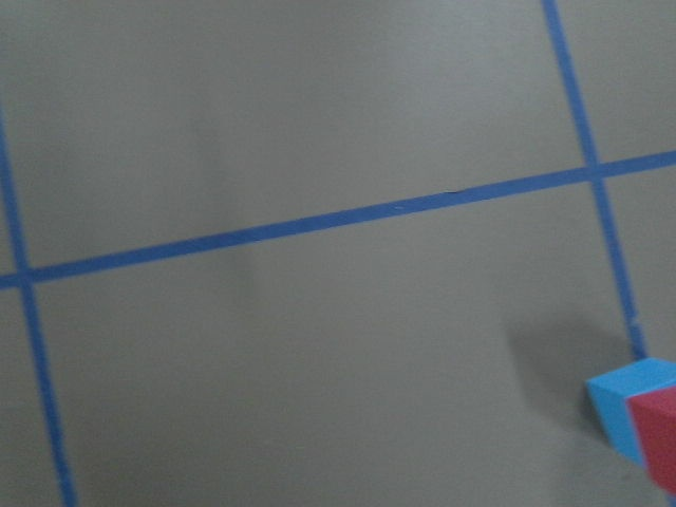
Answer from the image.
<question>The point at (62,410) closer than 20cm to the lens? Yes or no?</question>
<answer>No</answer>
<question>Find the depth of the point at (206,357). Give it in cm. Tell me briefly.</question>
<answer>The distance between the lens and the point at (206,357) is 33.3cm.</answer>
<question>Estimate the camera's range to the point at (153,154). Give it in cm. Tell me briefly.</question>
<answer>The point at (153,154) lies at roughly 33.9cm from the camera.</answer>
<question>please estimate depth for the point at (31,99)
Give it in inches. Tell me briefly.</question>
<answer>The depth of the point at (31,99) is 13.4in.</answer>
